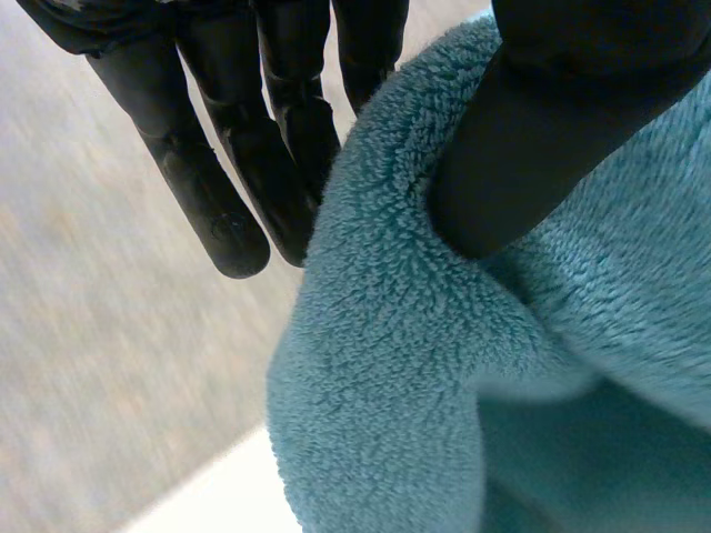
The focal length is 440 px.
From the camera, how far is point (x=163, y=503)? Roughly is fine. 611 mm
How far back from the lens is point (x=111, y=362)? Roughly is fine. 606 mm
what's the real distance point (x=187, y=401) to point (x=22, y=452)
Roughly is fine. 207 mm
